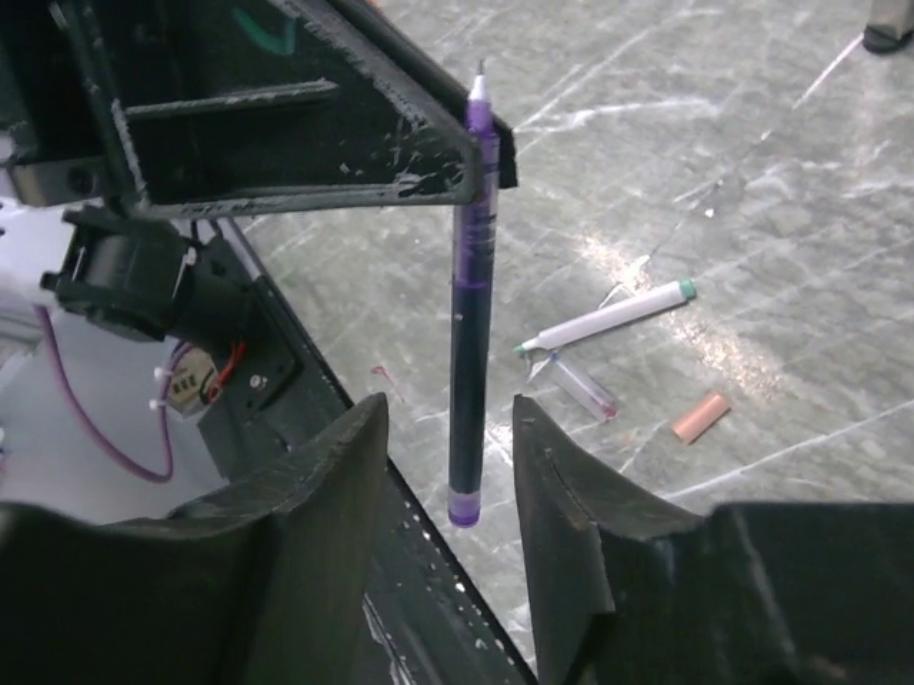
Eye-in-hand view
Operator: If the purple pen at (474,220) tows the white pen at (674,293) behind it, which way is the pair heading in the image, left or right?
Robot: Left.
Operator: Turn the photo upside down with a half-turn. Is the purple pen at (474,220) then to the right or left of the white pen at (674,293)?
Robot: Right.
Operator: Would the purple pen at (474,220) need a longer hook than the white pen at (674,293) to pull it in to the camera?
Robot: No.
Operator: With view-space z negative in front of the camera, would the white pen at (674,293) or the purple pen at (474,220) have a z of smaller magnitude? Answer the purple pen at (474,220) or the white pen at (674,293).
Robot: The purple pen.
